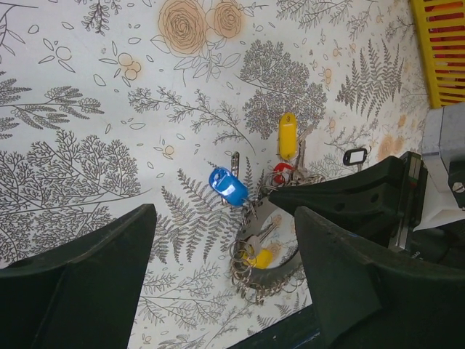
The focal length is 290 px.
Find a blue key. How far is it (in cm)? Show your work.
Location: (223, 182)
Endpoints: (221, 195), (236, 177)
Apparent size = sqrt((236 - 221)^2 + (195 - 177)^2) = 23 px
True size ≈ 2.1 cm
Distance from the camera = focal length * true size / apparent size = 290 * 2.1 / 23 = 26.5 cm
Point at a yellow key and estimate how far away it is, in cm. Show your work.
Location: (288, 123)
Endpoints: (288, 113), (288, 160)
Apparent size = 160 - 113 = 47 px
True size ≈ 5.0 cm
Distance from the camera = focal length * true size / apparent size = 290 * 5.0 / 47 = 30.9 cm
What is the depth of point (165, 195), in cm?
23.6
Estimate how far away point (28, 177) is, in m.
0.177
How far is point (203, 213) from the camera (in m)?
0.265
